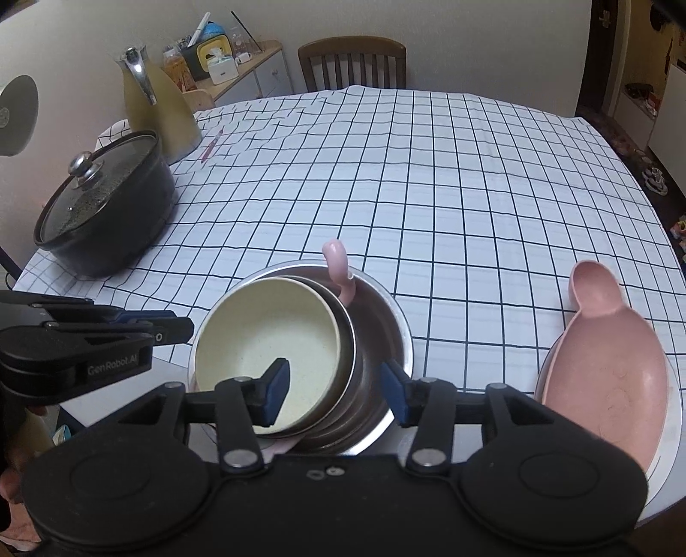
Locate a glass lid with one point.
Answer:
(107, 175)

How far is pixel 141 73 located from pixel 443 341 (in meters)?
0.638

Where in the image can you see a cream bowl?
[266, 343]

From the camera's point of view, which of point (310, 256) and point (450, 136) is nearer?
point (310, 256)

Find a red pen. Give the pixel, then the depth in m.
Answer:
(212, 146), 0.579 m

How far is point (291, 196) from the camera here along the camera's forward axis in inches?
17.23

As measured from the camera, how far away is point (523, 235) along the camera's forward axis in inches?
13.50

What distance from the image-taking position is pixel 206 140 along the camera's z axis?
23.69 inches

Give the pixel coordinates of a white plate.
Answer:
(673, 411)

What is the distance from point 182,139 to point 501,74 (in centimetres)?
119.6

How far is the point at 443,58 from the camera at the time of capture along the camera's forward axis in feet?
3.144

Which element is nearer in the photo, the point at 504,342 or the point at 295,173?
the point at 504,342

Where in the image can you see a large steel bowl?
(397, 326)

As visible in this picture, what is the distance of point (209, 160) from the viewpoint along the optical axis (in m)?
0.544

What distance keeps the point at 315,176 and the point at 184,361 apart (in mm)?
317

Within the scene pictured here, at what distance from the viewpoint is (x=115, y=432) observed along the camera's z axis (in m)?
0.054

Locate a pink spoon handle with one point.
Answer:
(339, 268)

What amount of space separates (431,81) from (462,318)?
1.199 m

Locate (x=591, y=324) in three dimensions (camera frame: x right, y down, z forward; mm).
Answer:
(232, 29, 223)

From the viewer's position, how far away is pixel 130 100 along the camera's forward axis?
44.2 centimetres

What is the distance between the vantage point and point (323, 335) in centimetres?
20.6

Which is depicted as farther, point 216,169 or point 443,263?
point 216,169

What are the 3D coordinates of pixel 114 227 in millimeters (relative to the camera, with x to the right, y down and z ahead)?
(-296, -85, 341)
